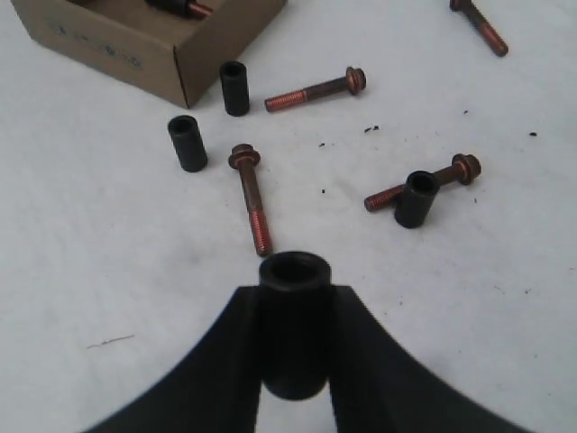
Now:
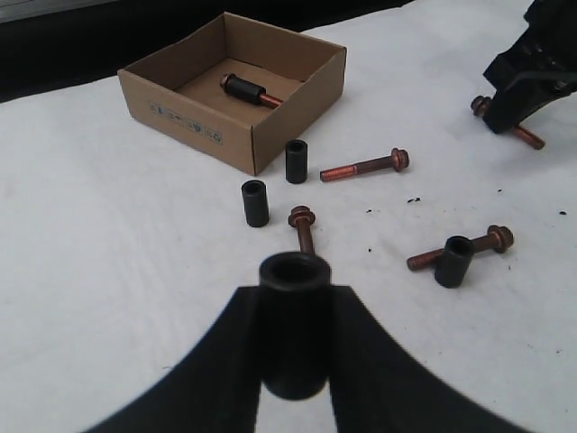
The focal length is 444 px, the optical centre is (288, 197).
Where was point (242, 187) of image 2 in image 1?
[169, 125]
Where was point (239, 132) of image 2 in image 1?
[160, 54]
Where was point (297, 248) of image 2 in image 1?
[241, 194]
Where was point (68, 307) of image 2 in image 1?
out of view
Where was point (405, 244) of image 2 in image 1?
[362, 181]
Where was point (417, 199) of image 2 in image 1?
[375, 128]
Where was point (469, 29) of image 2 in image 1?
out of view
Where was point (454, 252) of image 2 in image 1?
[416, 190]
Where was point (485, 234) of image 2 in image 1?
[450, 164]
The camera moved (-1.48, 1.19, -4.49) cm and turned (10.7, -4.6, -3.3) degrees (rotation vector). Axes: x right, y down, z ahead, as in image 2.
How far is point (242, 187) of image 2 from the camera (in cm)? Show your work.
Same point in image 1: (169, 125)
Lens distortion: small
Without the rotation = (169, 125) rotated by (-10.7, 4.6, 3.3) degrees = (210, 204)
Parallax in x = 210 - 242 = -32 px
Pixels from centre = 210 - 288 = -78 px
Depth = (focal length · move right - pixels from centre · move ahead) / parallax = (444 · (-1.48) - (-78) · (-4.49)) / (-32) = (-657.12 - 350.22) / (-32) = -1007.34 / (-32) = 31.5 cm
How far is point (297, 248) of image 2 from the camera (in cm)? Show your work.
Same point in image 1: (241, 194)
Lens distortion: small
Without the rotation = (241, 194) rotated by (-10.7, 4.6, 3.3) degrees = (274, 276)
Parallax in y = 276 - 248 = 28 px
Pixels from centre = 276 - 197 = 79 px
Depth = (focal length · move down - pixels from centre · move ahead) / parallax = (444 · 1.19 - 79 · (-4.49)) / 28 = (528.36 - (-354.71)) / 28 = 883.07 / 28 = 31.5 cm
